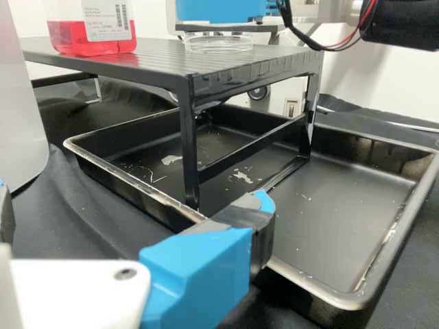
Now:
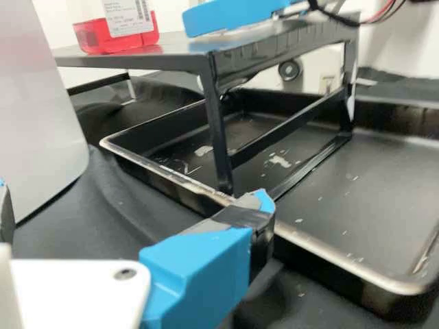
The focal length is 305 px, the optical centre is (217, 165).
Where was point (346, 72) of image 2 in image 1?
[308, 100]
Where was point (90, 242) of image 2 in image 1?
[47, 247]
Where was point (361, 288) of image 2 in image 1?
[309, 303]
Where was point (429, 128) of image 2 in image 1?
[375, 158]
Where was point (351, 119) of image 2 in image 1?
[310, 143]
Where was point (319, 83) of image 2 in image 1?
[284, 106]
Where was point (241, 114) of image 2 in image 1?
[208, 126]
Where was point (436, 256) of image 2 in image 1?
[374, 276]
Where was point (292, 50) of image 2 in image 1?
[263, 79]
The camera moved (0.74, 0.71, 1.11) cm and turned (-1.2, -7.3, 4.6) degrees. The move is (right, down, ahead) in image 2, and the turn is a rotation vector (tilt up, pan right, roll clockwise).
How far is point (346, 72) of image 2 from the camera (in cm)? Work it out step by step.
In image 1: (308, 100)
Lens distortion: small
With the camera's turn undone = (308, 100) rotated by (1.2, 7.3, -4.6) degrees = (347, 81)
Shift in y = 81 - 72 = 9 px, too small to triangulate
Depth: about 36.1 cm
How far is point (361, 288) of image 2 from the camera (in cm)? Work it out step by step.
In image 1: (309, 303)
Lens distortion: small
With the camera's turn undone = (309, 303) rotated by (1.2, 7.3, -4.6) degrees = (363, 292)
Shift in y = 292 - 288 = 4 px, too small to triangulate
Depth: about 17.3 cm
